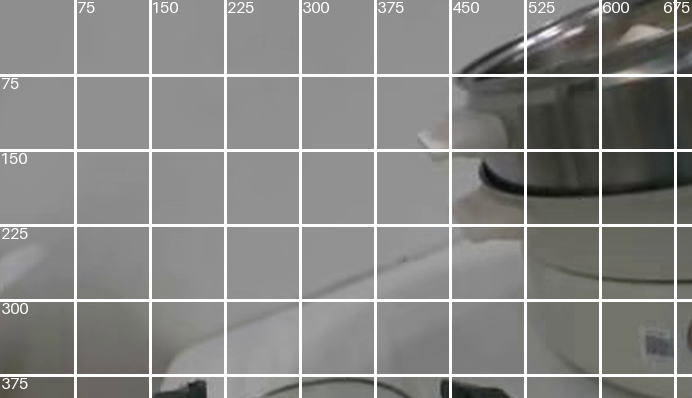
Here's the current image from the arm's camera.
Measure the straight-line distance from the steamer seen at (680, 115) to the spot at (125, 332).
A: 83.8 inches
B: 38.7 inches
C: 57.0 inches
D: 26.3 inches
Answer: D: 26.3 inches
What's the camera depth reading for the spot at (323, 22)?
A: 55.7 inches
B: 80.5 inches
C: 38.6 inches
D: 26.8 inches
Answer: D: 26.8 inches
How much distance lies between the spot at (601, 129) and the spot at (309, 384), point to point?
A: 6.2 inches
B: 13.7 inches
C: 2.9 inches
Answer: B: 13.7 inches
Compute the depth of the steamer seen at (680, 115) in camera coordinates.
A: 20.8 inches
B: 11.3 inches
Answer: B: 11.3 inches
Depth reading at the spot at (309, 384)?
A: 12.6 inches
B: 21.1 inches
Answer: B: 21.1 inches
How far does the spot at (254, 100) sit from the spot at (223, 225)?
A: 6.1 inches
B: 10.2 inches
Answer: A: 6.1 inches
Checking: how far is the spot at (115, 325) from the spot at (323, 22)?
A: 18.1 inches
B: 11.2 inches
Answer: A: 18.1 inches
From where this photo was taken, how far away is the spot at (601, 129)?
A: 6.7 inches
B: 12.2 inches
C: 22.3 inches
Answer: B: 12.2 inches
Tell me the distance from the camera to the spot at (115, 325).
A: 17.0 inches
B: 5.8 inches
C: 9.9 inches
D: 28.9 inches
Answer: D: 28.9 inches
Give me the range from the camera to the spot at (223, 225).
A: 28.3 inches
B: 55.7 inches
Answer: A: 28.3 inches
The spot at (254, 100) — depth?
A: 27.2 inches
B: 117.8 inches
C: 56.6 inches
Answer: A: 27.2 inches
